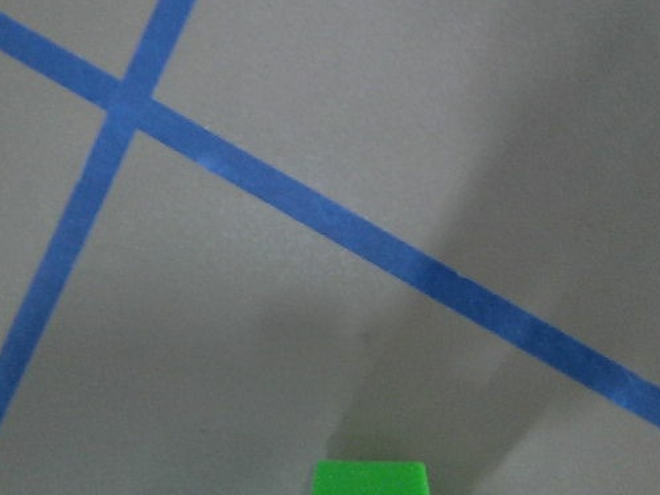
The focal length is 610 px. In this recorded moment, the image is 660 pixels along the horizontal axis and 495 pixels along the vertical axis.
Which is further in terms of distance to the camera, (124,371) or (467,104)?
(124,371)

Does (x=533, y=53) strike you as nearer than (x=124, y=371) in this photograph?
Yes

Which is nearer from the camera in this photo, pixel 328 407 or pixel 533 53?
pixel 533 53

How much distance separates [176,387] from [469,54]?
0.131 metres

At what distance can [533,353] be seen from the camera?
0.174m

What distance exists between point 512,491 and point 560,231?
7.8 cm

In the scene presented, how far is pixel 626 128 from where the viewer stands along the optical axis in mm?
161

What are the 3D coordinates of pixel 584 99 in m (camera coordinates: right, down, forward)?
(0.067, -0.039, 0.160)

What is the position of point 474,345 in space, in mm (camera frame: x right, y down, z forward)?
(41, 28, 176)

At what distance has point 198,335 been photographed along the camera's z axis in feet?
0.614

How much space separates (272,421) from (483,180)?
0.314 feet

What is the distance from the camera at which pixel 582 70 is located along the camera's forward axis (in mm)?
159

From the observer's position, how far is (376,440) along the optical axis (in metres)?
0.185

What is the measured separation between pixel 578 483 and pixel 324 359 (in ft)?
0.265

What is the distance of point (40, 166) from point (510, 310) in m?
0.146

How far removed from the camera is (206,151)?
0.578 ft

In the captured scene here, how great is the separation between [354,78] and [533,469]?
123 mm

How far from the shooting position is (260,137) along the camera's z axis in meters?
0.173

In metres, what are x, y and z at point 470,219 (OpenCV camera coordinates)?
(0.039, -0.008, 0.170)

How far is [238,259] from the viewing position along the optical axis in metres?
0.181

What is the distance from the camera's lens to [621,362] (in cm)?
17.2
